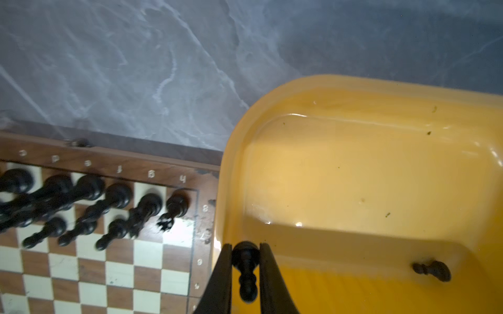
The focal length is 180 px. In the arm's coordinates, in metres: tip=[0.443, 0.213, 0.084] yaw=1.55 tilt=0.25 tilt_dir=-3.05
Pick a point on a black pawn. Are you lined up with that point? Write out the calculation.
Black pawn: at (246, 264)
Where the gripper would land: (243, 252)
Offset right in the picture ≈ 0.002 m
Offset up in the picture ≈ 0.003 m
Picture right, in the arm's axes = (cos(yaw), sin(yaw)) = (cos(1.55), sin(1.55)) = (0.021, 1.000)
Picture up, in the arm's axes = (-sin(yaw), cos(yaw)) = (-1.000, 0.021)
Move = offset right × picture right + offset up × picture up = 0.002 × (0.021, 1.000) + 0.003 × (-1.000, 0.021) = (-0.003, 0.002) m
Goal = tip + move = (0.443, 0.213) + (-0.003, 0.002) = (0.440, 0.215) m
Distance to move = √((-0.003)² + 0.002²) = 0.004 m
Lined up (within 0.02 m)? 0.004 < 0.02, so yes
